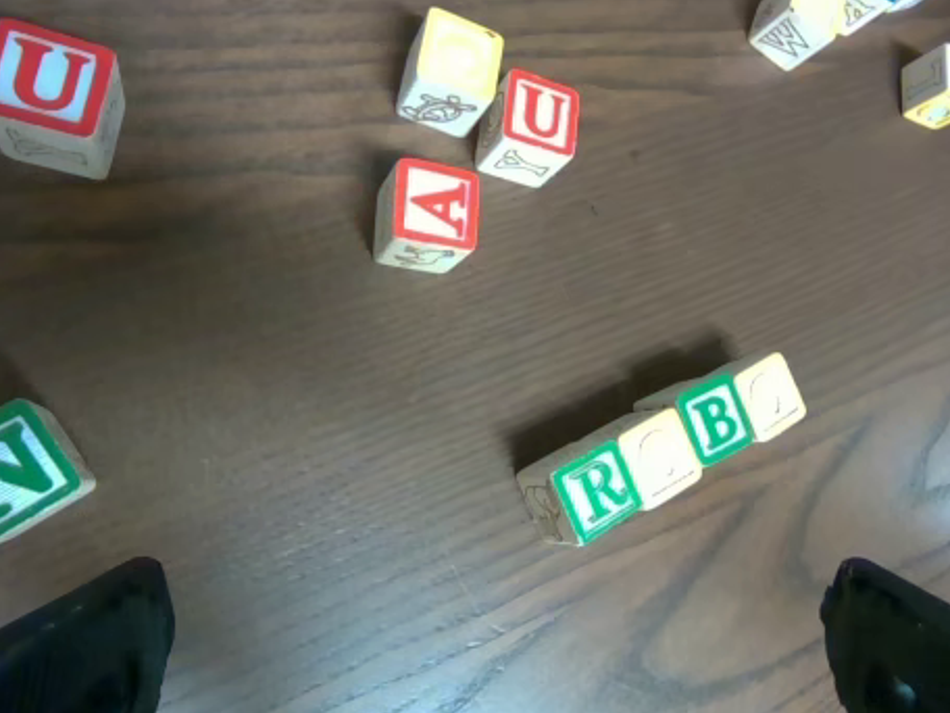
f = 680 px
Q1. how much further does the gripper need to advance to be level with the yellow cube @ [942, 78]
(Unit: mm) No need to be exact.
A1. Roughly 328 mm.

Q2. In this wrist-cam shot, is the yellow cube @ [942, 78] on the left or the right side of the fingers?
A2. Right.

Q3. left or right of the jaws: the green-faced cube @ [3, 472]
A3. Left.

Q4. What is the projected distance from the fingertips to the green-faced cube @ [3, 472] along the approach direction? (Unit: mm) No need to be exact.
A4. Roughly 72 mm.

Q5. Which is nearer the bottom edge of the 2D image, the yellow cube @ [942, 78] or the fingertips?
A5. The fingertips.

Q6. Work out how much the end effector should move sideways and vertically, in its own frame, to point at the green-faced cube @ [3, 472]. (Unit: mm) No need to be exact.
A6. Left: 126 mm; down: 30 mm.

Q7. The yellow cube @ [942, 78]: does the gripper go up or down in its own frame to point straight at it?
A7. Up.

